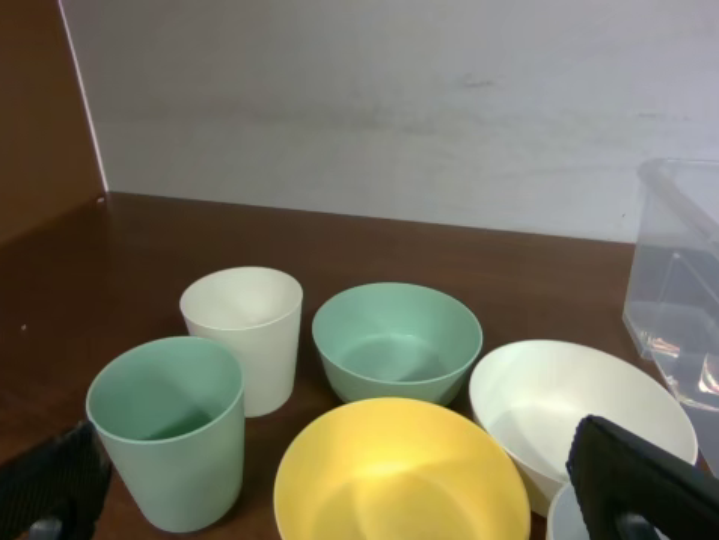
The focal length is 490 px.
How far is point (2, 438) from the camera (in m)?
0.321
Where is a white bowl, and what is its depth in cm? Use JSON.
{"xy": [544, 383], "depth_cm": 34.1}
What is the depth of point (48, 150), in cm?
63.3
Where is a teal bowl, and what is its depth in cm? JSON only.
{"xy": [397, 332], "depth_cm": 40.9}
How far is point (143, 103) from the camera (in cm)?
65.8
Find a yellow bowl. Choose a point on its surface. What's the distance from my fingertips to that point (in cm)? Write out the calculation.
Where the fingertips would meet: pixel (339, 446), depth ≈ 9.5 cm
Yellow bowl: pixel (394, 475), depth ≈ 28.7 cm
Forward = object depth - fingertip depth = 28.7 - 9.5 = 19.2 cm
Right of the fingertips ≈ 3.0 cm
Down from the fingertips ≈ 8.5 cm
Distance = √(forward² + right² + down²) = √(19.2² + 3.0² + 8.5²) = 21.2 cm
